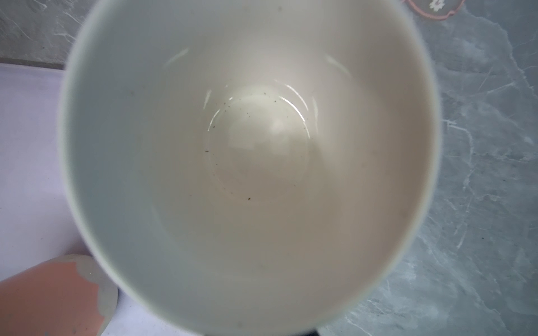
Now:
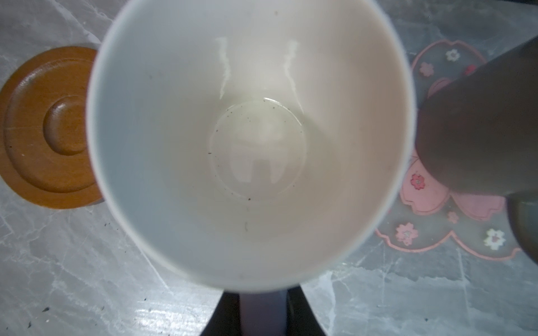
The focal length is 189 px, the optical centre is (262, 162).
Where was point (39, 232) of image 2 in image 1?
out of view
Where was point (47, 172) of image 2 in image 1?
out of view
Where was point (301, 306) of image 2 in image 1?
on the gripper
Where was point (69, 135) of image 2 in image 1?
out of view
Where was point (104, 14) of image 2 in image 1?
out of view
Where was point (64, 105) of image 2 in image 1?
out of view
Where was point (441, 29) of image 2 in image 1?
out of view
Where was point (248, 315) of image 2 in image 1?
moved
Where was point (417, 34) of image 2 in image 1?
out of view
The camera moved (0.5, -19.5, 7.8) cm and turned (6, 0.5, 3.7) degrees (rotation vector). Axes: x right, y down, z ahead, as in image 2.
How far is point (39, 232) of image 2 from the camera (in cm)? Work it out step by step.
Same point in image 1: out of view, so can't triangulate
Depth ~ 13.8 cm
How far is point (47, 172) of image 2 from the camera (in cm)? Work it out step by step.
Same point in image 1: out of view, so can't triangulate
Depth ~ 13.2 cm
